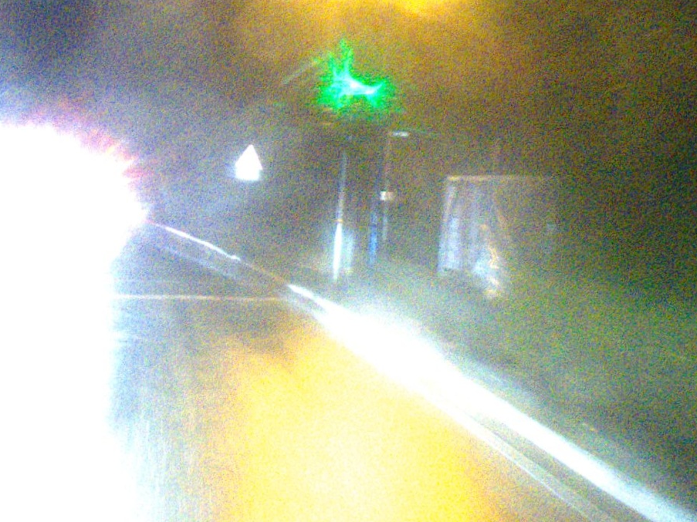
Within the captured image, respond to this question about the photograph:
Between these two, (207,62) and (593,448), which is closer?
(593,448)

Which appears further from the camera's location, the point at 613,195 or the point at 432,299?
the point at 432,299

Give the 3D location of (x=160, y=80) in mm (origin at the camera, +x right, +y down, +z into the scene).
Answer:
(-6169, -5638, 40334)

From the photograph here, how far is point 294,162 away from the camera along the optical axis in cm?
4081

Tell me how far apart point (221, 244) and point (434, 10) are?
10.5 m

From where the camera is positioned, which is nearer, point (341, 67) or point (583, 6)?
point (583, 6)

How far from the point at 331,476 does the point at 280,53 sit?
3433 centimetres

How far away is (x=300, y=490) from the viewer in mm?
6728

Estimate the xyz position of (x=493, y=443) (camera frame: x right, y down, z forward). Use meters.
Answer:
(0.91, 1.11, 8.08)

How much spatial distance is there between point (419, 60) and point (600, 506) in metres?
29.5

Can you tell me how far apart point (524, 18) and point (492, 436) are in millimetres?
23420

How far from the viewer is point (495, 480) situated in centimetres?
709

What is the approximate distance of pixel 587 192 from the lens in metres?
10.9

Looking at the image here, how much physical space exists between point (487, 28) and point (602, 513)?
26.4 metres

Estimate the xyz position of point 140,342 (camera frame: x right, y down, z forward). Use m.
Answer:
(-2.15, 0.81, 12.77)

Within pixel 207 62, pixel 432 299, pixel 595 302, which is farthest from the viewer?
pixel 207 62

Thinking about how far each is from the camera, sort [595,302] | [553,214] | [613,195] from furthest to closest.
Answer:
[553,214] → [613,195] → [595,302]

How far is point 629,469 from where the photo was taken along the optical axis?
7.15 meters

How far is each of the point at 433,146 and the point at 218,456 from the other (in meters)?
23.4

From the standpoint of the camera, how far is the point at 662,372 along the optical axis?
9.48 meters

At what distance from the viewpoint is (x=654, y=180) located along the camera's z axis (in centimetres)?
873

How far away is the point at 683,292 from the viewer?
364 inches

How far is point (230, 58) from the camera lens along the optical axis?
40302 mm
